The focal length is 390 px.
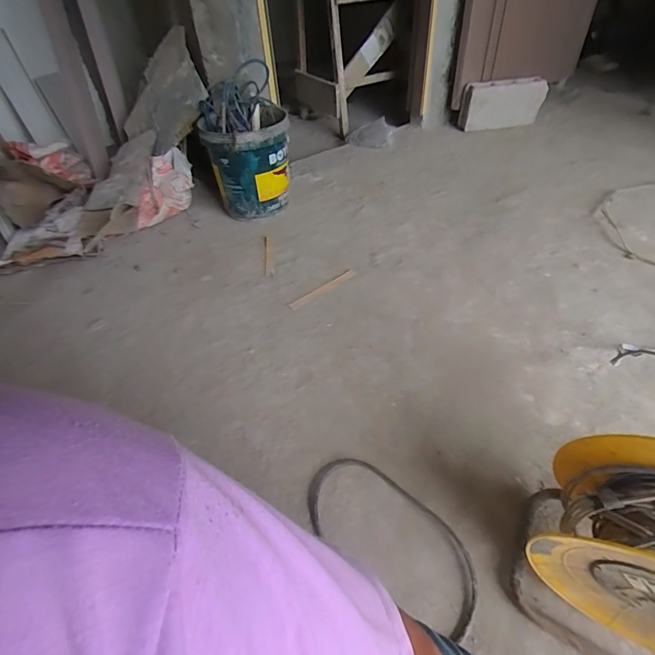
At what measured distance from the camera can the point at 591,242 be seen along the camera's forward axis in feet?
4.147

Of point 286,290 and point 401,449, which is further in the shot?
point 286,290

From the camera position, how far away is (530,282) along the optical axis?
3.735ft

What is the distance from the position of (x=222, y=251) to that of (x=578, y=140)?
1834 millimetres

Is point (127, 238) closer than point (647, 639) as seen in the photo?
No

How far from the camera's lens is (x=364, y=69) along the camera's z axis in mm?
2265

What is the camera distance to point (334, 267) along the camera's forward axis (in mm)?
1249

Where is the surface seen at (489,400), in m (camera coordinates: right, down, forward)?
(0.359, 0.163, 0.872)

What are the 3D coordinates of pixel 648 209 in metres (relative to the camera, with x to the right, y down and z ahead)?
(1.121, -0.413, 1.375)

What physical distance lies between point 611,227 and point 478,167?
2.096 feet

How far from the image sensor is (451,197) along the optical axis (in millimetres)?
1492

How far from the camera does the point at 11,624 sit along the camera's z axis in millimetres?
101

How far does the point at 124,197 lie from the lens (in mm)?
1512

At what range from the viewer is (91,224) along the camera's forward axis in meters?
1.511

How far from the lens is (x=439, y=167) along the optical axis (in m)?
1.740

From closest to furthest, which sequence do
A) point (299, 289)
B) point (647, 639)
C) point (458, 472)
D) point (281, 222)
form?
1. point (647, 639)
2. point (458, 472)
3. point (299, 289)
4. point (281, 222)

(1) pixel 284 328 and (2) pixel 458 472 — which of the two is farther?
(1) pixel 284 328

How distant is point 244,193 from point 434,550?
129.7cm

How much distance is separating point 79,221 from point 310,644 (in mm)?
1768

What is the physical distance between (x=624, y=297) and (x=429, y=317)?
1.744ft

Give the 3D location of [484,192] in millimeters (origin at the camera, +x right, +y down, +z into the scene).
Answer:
(615, -529, 1542)

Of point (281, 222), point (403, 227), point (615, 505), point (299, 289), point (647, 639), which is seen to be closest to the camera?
point (615, 505)

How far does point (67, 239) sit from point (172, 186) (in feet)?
1.479
